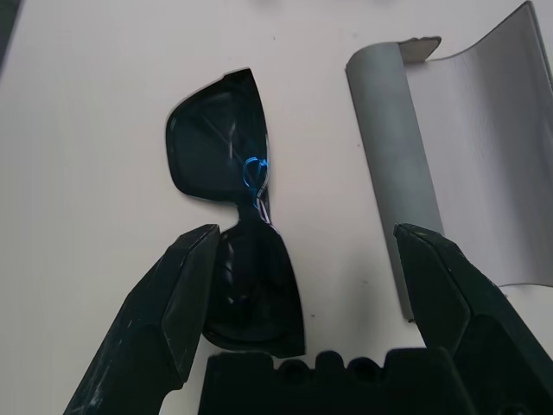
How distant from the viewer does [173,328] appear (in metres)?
0.080

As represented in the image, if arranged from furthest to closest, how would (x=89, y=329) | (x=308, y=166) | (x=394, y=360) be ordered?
(x=308, y=166)
(x=89, y=329)
(x=394, y=360)

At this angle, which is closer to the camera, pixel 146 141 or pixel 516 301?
pixel 146 141

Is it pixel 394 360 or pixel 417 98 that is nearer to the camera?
pixel 394 360

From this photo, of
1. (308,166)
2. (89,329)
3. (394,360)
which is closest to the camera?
(394,360)

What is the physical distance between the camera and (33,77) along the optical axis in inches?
6.24

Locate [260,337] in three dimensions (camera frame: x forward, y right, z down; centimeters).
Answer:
(15.8, -0.6, 6.1)

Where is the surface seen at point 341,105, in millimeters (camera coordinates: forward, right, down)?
(196, 40, -58)

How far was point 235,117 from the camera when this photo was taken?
0.168 m

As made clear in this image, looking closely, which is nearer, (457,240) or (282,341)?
(282,341)

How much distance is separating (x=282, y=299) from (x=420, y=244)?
76 mm

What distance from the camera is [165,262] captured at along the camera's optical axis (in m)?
0.092

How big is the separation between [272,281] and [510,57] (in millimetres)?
179

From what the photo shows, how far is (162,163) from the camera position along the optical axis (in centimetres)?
16.9

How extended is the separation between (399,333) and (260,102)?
147 millimetres

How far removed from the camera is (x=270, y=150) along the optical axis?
0.183 metres

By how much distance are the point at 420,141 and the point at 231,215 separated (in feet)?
0.347

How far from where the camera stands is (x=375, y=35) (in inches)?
8.10

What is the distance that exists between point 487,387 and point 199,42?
18.6 cm

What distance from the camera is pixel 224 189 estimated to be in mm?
165

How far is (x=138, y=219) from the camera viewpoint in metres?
0.163

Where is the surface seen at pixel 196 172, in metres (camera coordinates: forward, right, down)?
(0.167, -0.037, -0.016)

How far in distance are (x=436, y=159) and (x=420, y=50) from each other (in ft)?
0.210
